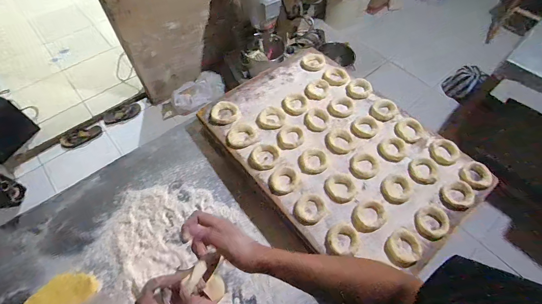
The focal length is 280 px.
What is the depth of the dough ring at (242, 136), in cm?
68.7
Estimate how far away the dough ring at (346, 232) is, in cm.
54.7
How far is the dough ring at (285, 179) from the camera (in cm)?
61.3
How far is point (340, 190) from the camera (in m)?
0.604
